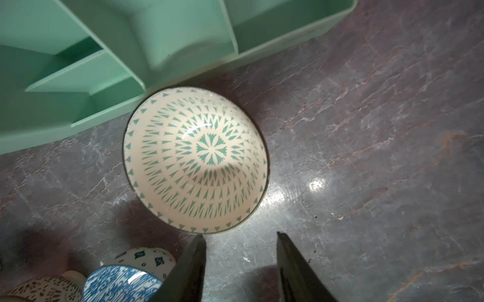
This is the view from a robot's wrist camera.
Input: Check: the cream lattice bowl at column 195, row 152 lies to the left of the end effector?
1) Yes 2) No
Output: 1)
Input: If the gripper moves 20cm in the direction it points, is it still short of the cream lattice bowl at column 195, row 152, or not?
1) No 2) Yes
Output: 1)
